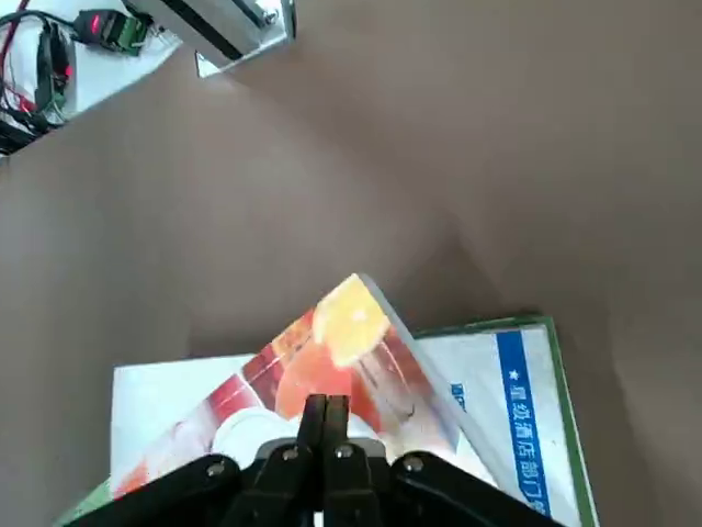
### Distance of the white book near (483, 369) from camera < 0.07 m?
nope

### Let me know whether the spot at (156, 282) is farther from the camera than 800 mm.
nope

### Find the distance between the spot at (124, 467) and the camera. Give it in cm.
22.2

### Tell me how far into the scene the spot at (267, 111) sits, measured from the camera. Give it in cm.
28.6

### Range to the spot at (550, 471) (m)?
0.147

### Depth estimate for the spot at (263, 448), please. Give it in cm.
11.7

